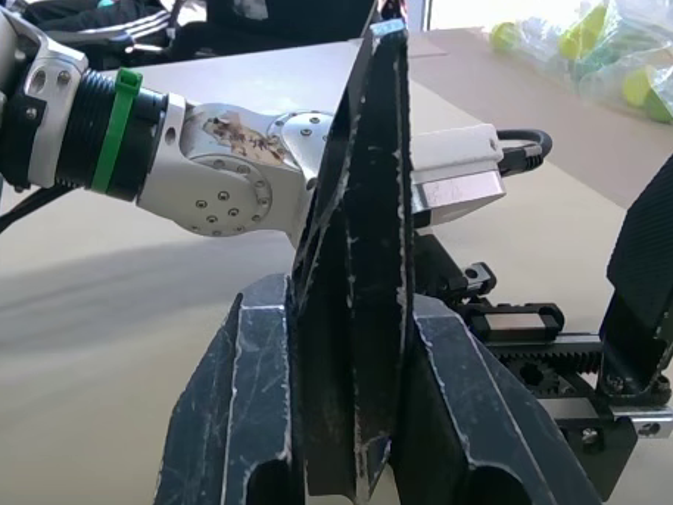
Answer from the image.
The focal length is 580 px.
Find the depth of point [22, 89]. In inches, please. 9.1 inches
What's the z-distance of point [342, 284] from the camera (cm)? 7.3 centimeters
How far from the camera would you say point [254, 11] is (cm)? 130.6 centimeters
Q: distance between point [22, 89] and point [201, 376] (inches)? 8.5 inches
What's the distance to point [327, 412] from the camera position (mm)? 79 millimeters
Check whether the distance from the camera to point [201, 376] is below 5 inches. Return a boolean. True
